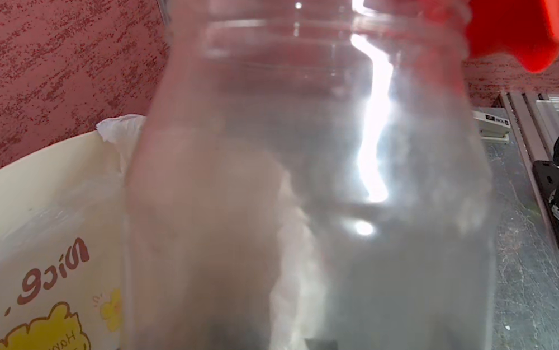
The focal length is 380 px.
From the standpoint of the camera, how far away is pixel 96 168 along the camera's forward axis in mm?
311

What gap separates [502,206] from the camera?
57.3 cm

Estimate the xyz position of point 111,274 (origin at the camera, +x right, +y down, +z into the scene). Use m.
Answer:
(-0.148, 0.080, 0.355)

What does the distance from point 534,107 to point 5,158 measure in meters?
0.912

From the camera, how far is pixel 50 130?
1.969ft

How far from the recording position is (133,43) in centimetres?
75.6

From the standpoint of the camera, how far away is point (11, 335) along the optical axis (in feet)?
0.901

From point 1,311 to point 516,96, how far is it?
86.4cm

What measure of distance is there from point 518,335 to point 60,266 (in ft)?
1.583

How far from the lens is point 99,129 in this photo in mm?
296

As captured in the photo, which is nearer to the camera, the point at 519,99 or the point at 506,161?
the point at 506,161

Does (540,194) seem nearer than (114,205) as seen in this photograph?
No

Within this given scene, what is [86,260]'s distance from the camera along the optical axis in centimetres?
33.0

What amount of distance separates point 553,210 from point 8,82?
78.2 centimetres

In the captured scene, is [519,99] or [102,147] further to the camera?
[519,99]

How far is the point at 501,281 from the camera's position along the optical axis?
497mm

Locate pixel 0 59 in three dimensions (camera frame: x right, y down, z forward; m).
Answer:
(-0.374, -0.148, 0.509)

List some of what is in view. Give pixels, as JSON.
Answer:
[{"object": "clear jar", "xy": [303, 171]}]
